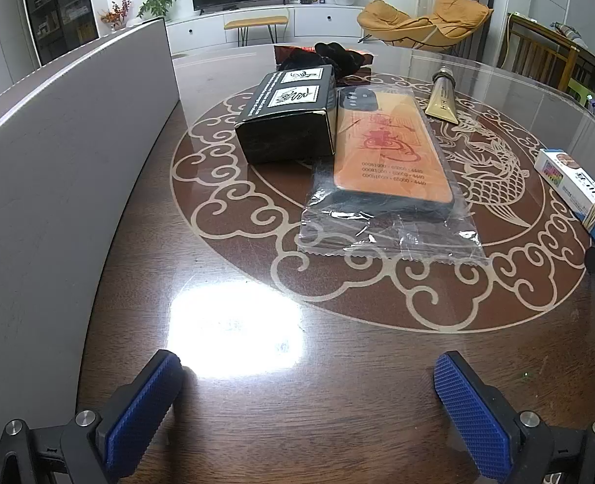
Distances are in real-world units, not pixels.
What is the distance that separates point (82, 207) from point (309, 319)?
13.3 centimetres

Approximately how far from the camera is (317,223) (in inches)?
6.21

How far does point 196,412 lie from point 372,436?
0.067m

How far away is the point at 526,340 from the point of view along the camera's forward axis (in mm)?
107

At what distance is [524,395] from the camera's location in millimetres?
89

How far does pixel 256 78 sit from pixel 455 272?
0.314m

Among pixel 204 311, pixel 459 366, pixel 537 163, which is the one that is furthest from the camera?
pixel 537 163

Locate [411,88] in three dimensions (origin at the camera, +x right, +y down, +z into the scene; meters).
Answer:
(0.133, -0.186, 0.310)

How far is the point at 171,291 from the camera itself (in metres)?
0.134

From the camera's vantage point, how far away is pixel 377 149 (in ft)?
0.624

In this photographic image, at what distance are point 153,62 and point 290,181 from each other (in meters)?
0.185

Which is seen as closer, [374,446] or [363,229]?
[374,446]

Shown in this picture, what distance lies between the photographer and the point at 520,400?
0.089 m

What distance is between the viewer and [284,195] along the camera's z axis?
0.175m

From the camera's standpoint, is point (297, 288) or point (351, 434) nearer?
point (351, 434)

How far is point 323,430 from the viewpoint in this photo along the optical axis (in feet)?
0.303

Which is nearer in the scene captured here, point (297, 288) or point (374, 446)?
point (374, 446)

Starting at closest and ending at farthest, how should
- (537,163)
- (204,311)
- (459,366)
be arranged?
(459,366) → (204,311) → (537,163)

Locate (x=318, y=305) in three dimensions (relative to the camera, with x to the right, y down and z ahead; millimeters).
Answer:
(9, 27, 126)

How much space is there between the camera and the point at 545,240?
0.148 metres

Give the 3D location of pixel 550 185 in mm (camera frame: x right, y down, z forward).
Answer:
(215, -54, 189)

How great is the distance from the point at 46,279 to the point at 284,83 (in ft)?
0.650

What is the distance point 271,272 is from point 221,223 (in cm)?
4.5
